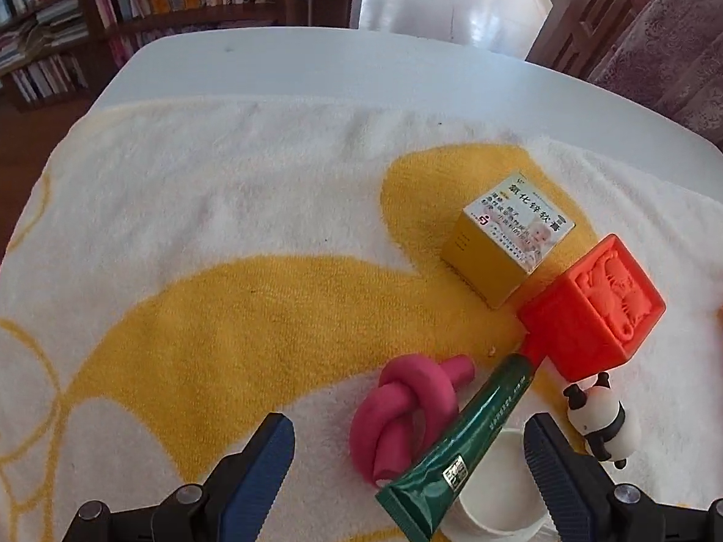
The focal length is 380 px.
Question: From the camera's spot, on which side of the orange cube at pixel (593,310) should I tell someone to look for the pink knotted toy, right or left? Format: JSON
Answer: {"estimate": "left"}

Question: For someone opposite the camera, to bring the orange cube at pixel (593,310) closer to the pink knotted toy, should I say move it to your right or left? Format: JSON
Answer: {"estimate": "right"}

